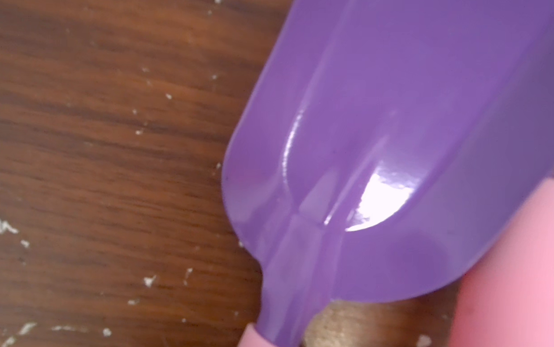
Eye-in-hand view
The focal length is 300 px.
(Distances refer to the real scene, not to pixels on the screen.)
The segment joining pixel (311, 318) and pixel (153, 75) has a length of 77 mm.
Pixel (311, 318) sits 85 mm from the camera.
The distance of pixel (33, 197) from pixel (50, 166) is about 10 mm.
